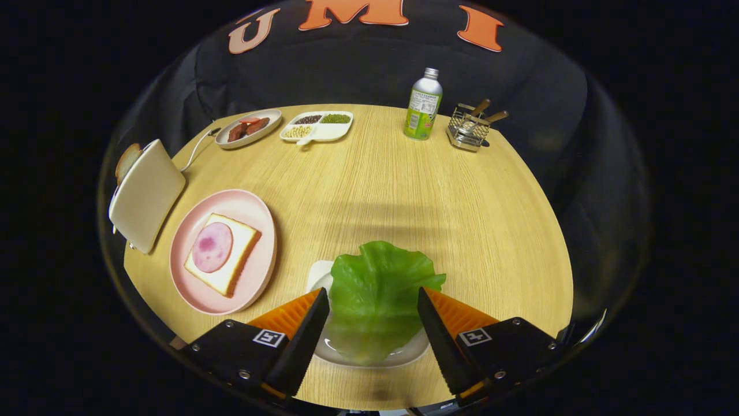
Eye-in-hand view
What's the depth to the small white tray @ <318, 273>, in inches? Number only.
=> 8.0
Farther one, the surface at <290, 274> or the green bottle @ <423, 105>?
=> green bottle @ <423, 105>
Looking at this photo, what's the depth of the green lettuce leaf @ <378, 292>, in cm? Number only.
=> 13.9
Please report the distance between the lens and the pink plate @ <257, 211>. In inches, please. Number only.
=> 9.0
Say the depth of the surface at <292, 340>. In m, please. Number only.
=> 0.068
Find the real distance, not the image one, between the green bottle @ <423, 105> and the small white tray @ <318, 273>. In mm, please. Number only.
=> 369
